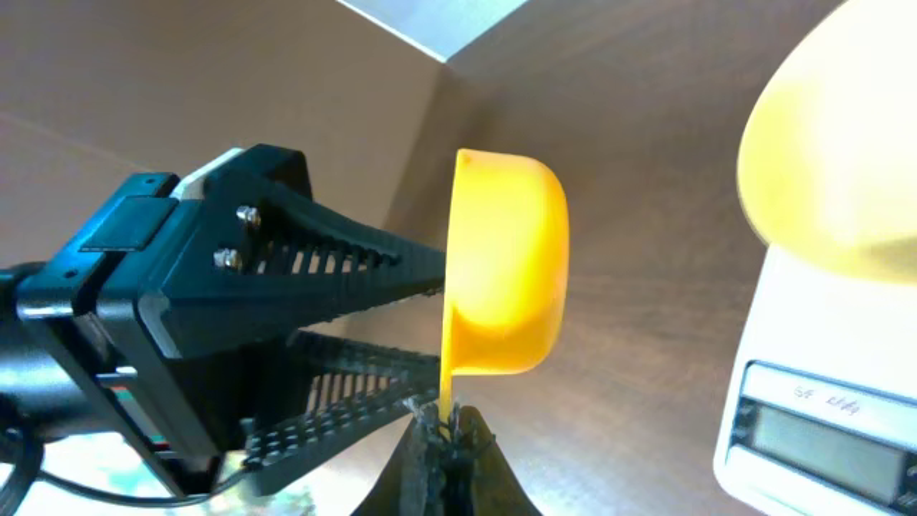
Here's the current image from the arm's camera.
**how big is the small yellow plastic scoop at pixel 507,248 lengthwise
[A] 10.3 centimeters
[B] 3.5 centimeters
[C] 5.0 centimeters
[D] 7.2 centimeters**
C

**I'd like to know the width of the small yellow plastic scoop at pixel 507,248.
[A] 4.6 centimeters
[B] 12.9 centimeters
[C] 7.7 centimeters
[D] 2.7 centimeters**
D

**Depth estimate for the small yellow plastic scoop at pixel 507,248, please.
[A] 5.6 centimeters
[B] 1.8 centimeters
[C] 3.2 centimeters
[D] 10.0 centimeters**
D

